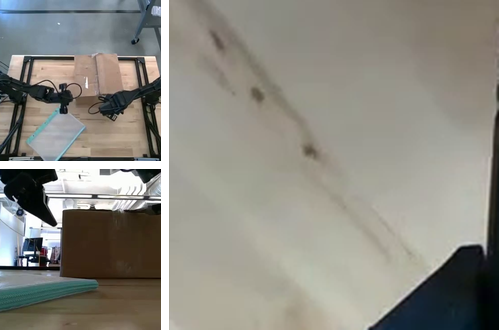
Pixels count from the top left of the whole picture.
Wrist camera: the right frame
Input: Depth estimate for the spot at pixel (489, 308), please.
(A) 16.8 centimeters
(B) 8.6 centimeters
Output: B
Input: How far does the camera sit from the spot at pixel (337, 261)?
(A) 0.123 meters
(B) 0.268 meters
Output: B
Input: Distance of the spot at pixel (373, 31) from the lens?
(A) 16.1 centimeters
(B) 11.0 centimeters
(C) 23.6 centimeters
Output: C
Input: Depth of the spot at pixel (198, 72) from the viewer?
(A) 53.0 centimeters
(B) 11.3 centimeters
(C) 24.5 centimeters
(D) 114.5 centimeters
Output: C
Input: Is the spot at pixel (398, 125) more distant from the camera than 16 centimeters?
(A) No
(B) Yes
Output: B
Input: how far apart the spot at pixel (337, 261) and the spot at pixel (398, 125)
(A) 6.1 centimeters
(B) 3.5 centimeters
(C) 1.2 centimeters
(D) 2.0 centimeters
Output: A
